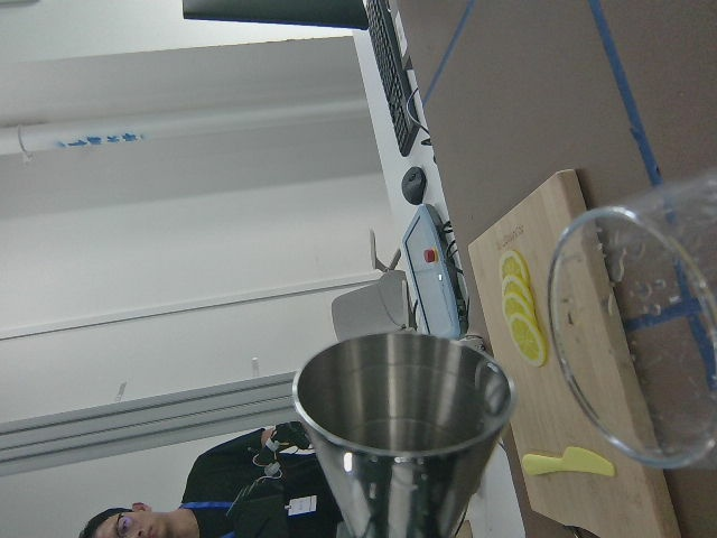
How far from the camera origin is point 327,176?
2800 mm

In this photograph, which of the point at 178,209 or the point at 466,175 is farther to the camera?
the point at 178,209

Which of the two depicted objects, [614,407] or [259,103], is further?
[259,103]

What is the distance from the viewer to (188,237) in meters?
2.644

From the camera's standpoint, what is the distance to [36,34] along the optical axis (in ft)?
6.708

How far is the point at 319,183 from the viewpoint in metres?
2.788

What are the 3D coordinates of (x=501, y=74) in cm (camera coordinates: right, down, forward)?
(15.3, -21.2, 55.9)

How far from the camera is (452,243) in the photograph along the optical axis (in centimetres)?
103.0

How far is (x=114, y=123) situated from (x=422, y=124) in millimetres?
1784

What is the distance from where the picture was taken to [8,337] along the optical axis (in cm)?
243.8

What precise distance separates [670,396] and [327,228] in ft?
8.637

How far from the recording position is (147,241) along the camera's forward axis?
2.614m

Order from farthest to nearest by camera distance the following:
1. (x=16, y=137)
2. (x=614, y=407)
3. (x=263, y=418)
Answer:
(x=16, y=137)
(x=263, y=418)
(x=614, y=407)

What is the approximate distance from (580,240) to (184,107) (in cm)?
259.7

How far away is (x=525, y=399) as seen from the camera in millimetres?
585

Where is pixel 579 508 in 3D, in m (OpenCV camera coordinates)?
(0.215, 0.230, 0.505)

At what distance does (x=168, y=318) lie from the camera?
2.547 metres

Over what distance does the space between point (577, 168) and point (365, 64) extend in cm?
119.5

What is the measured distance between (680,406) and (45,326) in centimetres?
281.7

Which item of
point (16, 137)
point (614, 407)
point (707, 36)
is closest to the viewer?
point (614, 407)

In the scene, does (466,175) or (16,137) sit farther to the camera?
(16,137)

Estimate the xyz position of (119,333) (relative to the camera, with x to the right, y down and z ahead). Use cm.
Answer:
(-115.3, 29.6, 250.8)

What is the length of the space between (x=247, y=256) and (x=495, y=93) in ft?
7.236
